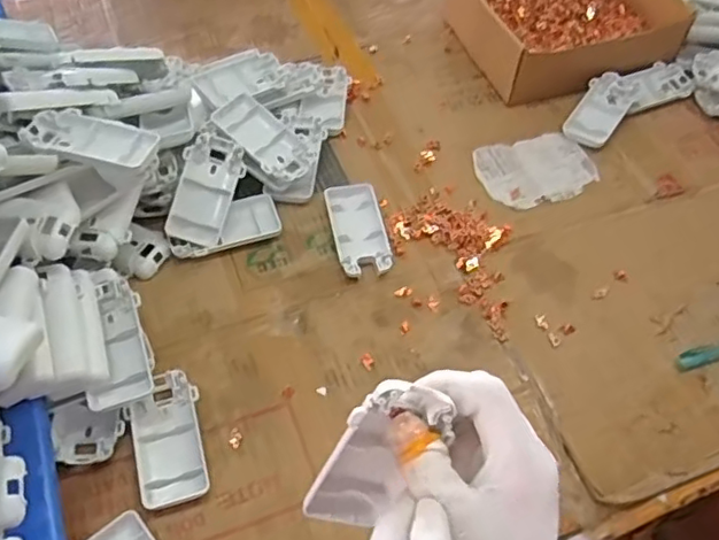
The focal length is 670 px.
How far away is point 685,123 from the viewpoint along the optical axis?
2.260ft

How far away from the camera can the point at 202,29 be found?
746 mm

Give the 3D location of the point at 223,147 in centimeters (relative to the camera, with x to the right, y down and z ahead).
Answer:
(-12.0, -10.8, 58.9)

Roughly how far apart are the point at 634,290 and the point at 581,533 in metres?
0.213

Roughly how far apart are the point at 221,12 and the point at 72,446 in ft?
1.673

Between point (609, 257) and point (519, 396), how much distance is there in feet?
0.523

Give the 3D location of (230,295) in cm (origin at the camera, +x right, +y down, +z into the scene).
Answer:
(-10.6, 2.1, 55.2)

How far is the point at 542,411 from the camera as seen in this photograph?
0.510m

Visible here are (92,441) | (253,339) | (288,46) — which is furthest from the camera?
(288,46)

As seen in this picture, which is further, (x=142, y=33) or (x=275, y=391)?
(x=142, y=33)

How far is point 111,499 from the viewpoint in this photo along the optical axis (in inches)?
18.16

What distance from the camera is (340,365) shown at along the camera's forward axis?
52.4 cm

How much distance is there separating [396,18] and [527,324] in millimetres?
411

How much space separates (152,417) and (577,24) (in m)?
0.602

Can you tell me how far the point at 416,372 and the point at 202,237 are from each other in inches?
8.31

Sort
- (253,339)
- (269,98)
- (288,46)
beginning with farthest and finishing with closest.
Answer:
(288,46)
(269,98)
(253,339)

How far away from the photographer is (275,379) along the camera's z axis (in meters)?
0.516

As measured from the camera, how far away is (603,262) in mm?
583

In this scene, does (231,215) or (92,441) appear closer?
(92,441)

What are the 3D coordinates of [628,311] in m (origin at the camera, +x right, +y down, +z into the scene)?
(0.226, 0.035, 0.562)

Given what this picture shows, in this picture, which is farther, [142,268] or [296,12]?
[296,12]

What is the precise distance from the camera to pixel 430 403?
1.067ft

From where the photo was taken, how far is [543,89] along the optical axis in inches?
26.72
